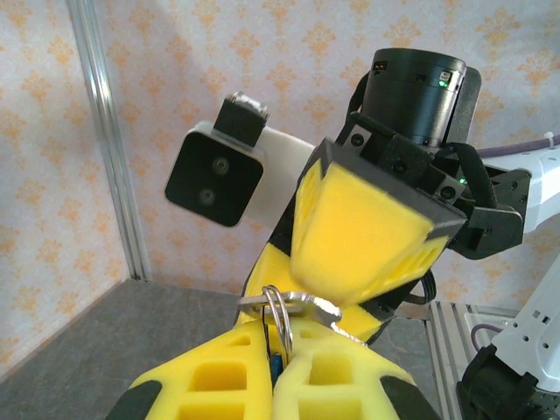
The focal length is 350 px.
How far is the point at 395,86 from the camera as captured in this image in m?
0.196

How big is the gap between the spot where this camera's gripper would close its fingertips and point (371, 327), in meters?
0.059

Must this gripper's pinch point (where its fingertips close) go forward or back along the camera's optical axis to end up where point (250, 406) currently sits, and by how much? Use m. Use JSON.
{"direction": "back", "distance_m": 0.038}

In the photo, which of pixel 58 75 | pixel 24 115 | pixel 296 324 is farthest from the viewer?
pixel 58 75

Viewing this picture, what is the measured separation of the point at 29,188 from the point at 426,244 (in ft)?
2.422

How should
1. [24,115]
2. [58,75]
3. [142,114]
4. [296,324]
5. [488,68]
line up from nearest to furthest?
1. [296,324]
2. [488,68]
3. [24,115]
4. [58,75]
5. [142,114]

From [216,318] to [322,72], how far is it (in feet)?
1.752

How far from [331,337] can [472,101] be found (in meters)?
0.208

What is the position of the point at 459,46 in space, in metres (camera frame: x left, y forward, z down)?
(-0.306, 0.566, -0.272)

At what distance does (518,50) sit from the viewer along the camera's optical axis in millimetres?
546

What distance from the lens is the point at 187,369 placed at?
0.067 meters

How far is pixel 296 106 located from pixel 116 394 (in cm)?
59.8

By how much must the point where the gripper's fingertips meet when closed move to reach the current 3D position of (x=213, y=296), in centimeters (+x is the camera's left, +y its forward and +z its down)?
(14.6, 70.0, 16.2)

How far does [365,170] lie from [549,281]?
0.382m

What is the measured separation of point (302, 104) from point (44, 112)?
1.627 feet

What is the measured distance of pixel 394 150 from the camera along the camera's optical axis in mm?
146

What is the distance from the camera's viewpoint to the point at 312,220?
0.094m

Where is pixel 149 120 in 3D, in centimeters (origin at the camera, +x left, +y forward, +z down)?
(28.4, 77.0, -20.3)

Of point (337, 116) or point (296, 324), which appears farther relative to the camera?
point (337, 116)

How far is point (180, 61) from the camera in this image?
2.302 ft

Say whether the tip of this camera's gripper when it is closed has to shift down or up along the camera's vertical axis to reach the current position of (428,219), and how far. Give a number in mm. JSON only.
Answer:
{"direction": "up", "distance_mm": 32}

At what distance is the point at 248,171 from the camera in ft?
0.550

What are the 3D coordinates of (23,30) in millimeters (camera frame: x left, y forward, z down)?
(446, 603, -319)

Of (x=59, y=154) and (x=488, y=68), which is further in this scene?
(x=59, y=154)

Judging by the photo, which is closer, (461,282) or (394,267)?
(394,267)

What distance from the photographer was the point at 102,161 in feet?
2.633

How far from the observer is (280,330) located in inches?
3.15
